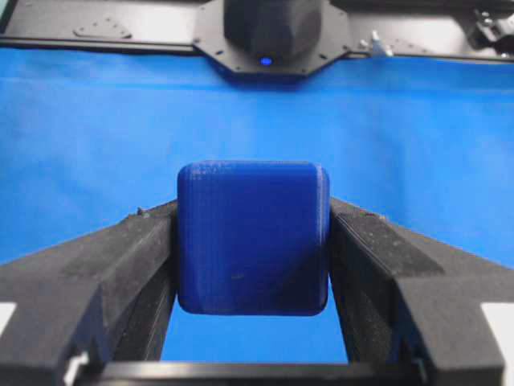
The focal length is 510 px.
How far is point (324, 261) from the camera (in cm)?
13.9
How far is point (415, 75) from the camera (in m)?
0.62
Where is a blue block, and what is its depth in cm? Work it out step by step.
Location: (253, 237)
Edges: (253, 162), (253, 314)
Size in pixels = 314 − 162 = 152 px
Real size ≈ 4.2 cm
Distance = focal length × real size / size in pixels = 510 × 4.2 / 152 = 14.1 cm
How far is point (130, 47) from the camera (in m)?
0.64
